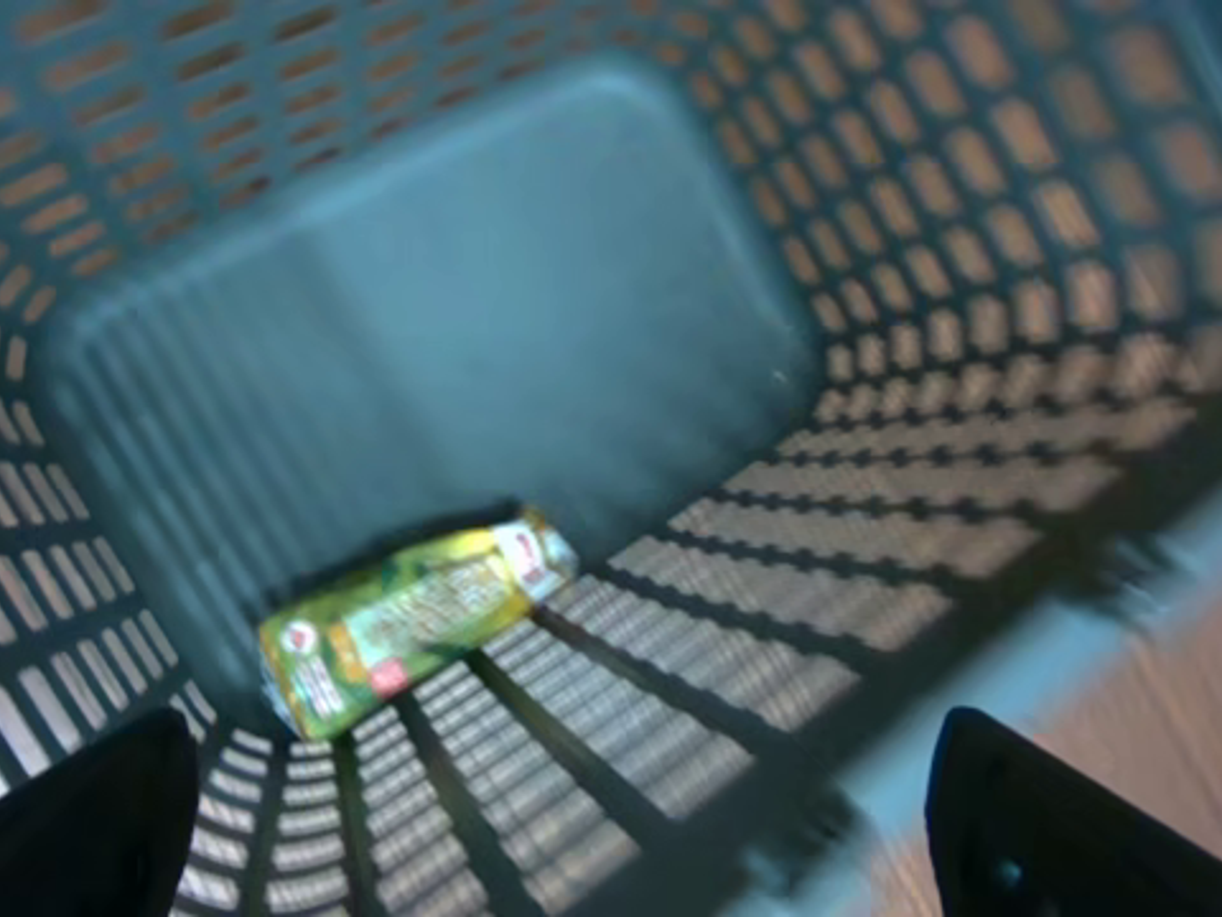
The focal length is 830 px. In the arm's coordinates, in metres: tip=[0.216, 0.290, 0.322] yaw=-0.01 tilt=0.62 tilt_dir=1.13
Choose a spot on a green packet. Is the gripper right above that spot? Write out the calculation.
Green packet: at (360, 638)
Going straight down, the gripper lands at: (369, 600)
Gap right in the image ≈ -0.003 m
Gap up in the image ≈ -0.015 m
Image right, in the arm's axes = (cos(yaw), sin(yaw)) = (cos(-0.01), sin(-0.01)) = (1.000, -0.010)
Image up, in the arm's axes = (-sin(yaw), cos(yaw)) = (0.010, 1.000)
Move = gap right · image right + gap up · image up = -0.003 · (1.000, -0.010) + (-0.015) · (0.010, 1.000) = (-0.003, -0.015) m
New position = tip + move = (0.216, 0.290) + (-0.003, -0.015) = (0.213, 0.275) m
Length of the move = √((-0.003)² + (-0.015)²) = 0.015 m
Lined up (within 0.02 m)? 0.015 < 0.02, so yes
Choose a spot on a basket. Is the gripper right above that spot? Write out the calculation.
Basket: at (836, 289)
Going straight down, the gripper lands at: (369, 600)
Gap right in the image ≈ 0.231 m
Gap up in the image ≈ 0.156 m
Image right, in the arm's axes = (cos(yaw), sin(yaw)) = (cos(-0.01), sin(-0.01)) = (1.000, -0.010)
Image up, in the arm's axes = (-sin(yaw), cos(yaw)) = (0.010, 1.000)
Move = gap right · image right + gap up · image up = 0.231 · (1.000, -0.010) + 0.156 · (0.010, 1.000) = (0.233, 0.154) m
New position = tip + move = (0.216, 0.290) + (0.233, 0.154) = (0.449, 0.444) m
Length of the move = √(0.233² + 0.154²) = 0.279 m
Lined up (within 0.02 m)? 0.279 ≥ 0.02, so no
